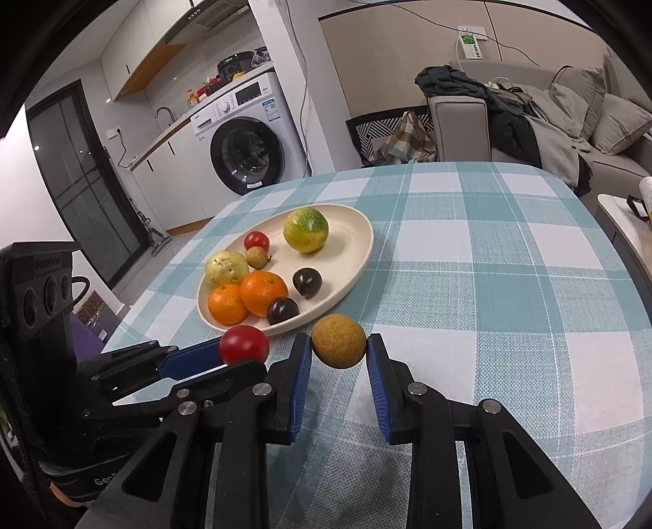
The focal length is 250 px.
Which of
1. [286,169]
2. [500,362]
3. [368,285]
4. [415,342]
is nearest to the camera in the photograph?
[500,362]

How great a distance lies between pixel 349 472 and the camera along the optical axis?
0.361 ft

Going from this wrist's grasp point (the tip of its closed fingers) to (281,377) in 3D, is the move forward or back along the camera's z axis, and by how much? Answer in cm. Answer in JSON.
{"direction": "back", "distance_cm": 4.3}

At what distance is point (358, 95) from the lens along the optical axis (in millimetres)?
1305

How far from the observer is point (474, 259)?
0.657 ft

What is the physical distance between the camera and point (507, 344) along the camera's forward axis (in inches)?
5.33

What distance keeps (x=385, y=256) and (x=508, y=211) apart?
165mm

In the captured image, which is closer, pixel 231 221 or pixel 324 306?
pixel 324 306

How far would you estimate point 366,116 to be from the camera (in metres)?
1.341

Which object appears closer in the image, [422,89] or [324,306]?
[324,306]

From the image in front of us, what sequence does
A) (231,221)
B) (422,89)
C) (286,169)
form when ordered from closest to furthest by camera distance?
(231,221) < (422,89) < (286,169)

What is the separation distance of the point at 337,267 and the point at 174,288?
0.272 meters

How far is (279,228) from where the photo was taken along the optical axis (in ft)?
1.064

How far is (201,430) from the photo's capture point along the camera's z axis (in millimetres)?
61

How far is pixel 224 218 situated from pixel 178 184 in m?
1.670

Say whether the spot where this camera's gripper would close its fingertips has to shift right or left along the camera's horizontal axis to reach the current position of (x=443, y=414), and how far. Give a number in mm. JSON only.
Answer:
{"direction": "right", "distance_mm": 31}

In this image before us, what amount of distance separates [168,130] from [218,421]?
2.039 m

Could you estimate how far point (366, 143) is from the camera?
4.848ft

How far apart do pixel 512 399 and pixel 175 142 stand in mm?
2063

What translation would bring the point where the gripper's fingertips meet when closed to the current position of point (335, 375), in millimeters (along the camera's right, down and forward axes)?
(-3, 27, 32)

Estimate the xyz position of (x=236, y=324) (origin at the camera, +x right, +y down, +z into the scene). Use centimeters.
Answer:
(-9.4, 4.0, 21.6)

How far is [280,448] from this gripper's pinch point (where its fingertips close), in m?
0.079

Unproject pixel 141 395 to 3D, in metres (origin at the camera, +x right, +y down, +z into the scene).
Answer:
(-0.215, 0.125, 0.187)

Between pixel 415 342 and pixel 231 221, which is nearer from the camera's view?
pixel 415 342

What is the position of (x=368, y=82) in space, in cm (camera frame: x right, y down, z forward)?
(19.3, -127.4, 121.7)

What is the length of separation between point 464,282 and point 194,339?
0.876 feet

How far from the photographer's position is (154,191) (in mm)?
1760
